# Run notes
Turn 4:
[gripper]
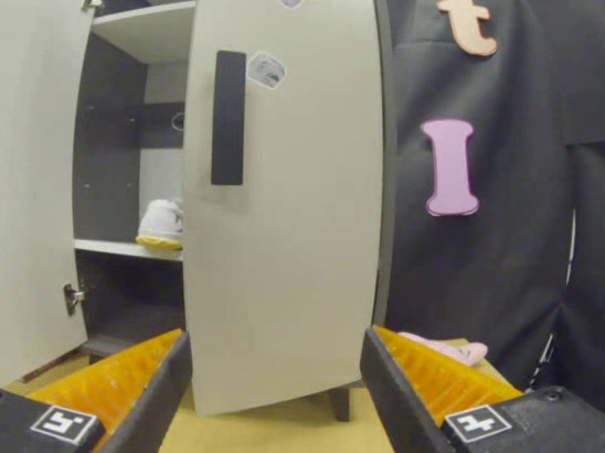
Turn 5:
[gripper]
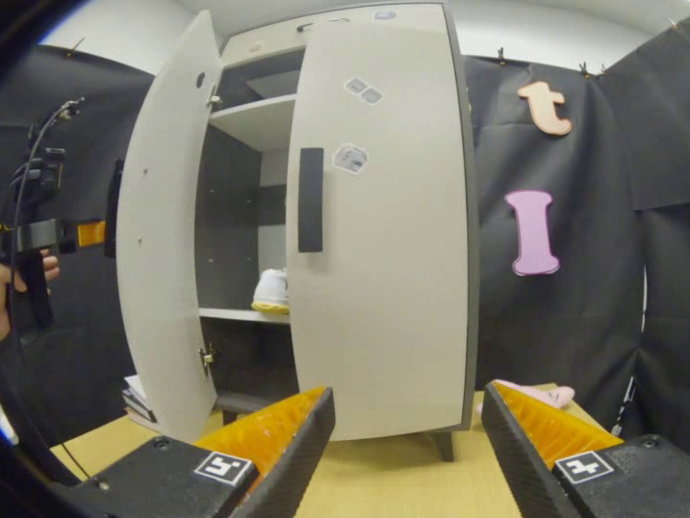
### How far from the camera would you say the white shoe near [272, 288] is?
Roughly 47.0cm

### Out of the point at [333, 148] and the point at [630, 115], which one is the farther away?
The point at [630, 115]

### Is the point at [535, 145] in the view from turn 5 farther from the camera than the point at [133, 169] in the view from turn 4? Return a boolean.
True

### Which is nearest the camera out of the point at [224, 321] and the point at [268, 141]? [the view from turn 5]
The point at [224, 321]

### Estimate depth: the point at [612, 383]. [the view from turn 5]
Roughly 72.0cm

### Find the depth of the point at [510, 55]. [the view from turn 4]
Roughly 89.5cm

